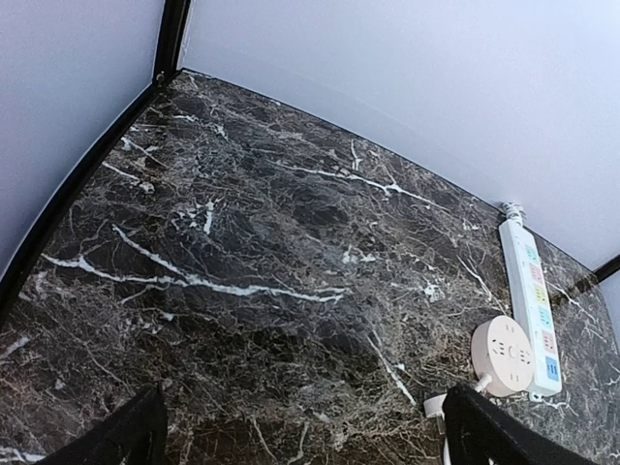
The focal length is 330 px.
- is point 387,368 closer than 0.48 m to the camera
(Y/N)
= Y
- How far from point 387,368 is point 380,181 in m? A rough figure will do.
= 0.26
- camera to point 551,274 distance pls
(Unit: m) A rough figure will do.
= 0.54
- Depth reading at point 176,285 in m? A rough figure will do.
= 0.27
- By what amount is point 411,169 deeper than point 85,155 in m? A rough figure will do.
= 0.21
- If I drew a straight line from point 176,285 to point 411,169, how long would it be in m? A rough figure will do.
= 0.40
